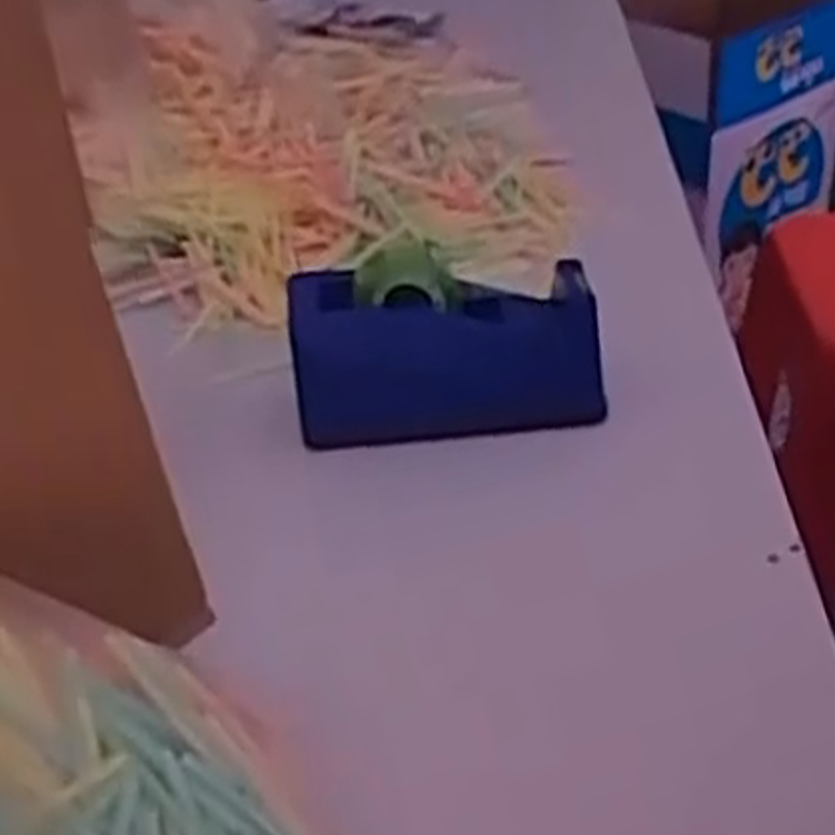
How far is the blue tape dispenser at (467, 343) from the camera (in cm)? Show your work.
Edges: (292, 363), (599, 335)
Actual size ≈ 14.9 cm
Apparent size = sqrt((599 - 292)^2 + (363 - 335)^2) = 308 px
Focal length ≈ 1360 px
Distance = focal length * actual size / apparent size = 1360 * 14.9 / 308 = 65.8 cm
